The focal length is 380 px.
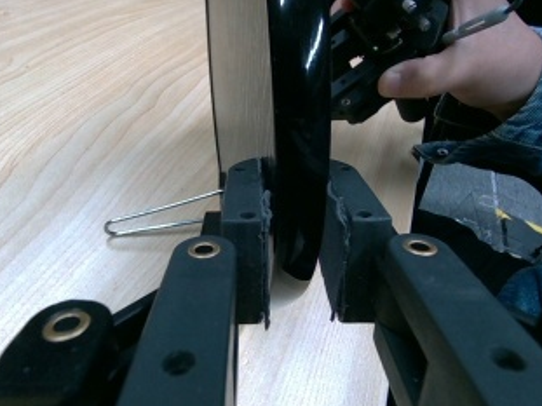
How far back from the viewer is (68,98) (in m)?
0.29

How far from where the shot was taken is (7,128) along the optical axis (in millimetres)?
255

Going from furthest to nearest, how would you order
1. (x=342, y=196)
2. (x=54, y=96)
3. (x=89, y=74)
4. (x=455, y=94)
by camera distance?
(x=89, y=74) > (x=54, y=96) > (x=455, y=94) > (x=342, y=196)

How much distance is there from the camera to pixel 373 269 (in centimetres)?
8.4

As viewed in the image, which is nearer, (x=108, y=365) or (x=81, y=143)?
(x=108, y=365)

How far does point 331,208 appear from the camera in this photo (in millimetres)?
92

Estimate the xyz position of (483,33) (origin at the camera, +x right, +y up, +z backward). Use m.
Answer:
(0.118, 0.094, -0.211)

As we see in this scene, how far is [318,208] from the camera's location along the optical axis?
8.8 centimetres

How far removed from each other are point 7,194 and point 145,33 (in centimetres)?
24.0

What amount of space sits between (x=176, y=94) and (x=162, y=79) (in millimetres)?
26

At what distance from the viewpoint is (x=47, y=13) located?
0.37 meters

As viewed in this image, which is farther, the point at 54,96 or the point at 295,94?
the point at 54,96

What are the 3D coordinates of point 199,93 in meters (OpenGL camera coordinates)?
(-0.064, 0.098, -0.337)

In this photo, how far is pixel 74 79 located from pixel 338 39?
21.7cm

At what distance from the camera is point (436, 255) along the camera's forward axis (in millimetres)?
73

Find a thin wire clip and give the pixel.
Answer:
(155, 218)

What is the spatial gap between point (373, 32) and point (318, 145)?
0.17 m

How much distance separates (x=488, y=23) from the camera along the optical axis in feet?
0.66
